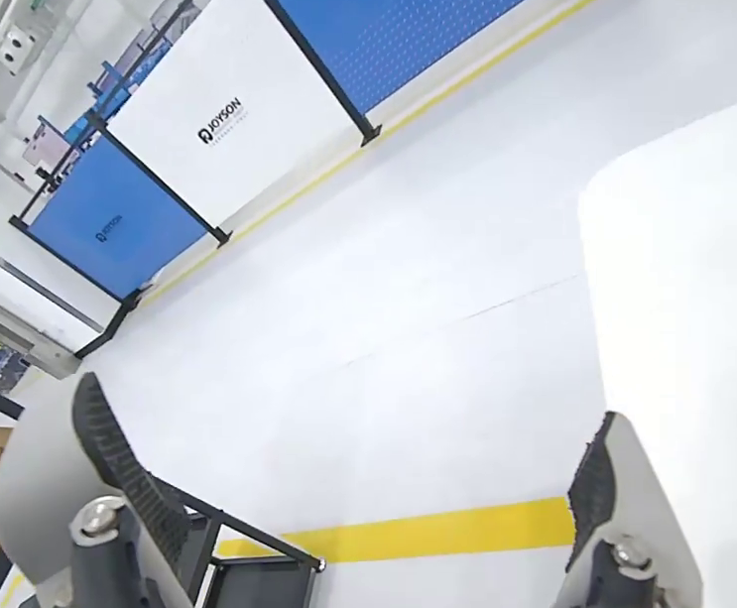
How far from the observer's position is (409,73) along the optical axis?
2.802 m

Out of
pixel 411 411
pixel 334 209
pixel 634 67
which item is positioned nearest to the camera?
pixel 411 411

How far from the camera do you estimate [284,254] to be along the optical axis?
2.720m

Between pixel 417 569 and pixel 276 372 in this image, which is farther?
pixel 276 372

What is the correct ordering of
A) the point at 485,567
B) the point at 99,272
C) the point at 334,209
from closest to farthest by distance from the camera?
the point at 485,567 < the point at 334,209 < the point at 99,272

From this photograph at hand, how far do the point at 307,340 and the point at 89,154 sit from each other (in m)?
2.534

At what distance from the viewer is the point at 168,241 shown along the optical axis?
151.67 inches

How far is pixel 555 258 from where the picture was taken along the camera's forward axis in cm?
138.2

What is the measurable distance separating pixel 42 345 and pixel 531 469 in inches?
173.00

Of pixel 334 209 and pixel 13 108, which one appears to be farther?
pixel 13 108

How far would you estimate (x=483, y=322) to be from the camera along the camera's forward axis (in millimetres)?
1383

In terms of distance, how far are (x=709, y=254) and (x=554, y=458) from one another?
787mm

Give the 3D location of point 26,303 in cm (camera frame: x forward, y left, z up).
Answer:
(380.5, 280.4, 3.1)

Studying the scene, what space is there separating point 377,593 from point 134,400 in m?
2.262

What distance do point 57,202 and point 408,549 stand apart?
389.4cm

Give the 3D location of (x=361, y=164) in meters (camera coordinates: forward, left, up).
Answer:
(2.884, 0.041, 0.787)

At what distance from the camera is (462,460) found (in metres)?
1.101

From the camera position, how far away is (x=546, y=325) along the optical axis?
123.7 centimetres

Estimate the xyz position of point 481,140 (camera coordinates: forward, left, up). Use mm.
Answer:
(2148, -475, 680)

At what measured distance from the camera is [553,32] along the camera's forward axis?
2.403 metres

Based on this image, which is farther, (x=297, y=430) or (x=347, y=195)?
(x=347, y=195)

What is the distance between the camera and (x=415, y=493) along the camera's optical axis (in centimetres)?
111.5

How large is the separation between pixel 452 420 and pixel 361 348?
52.9 cm
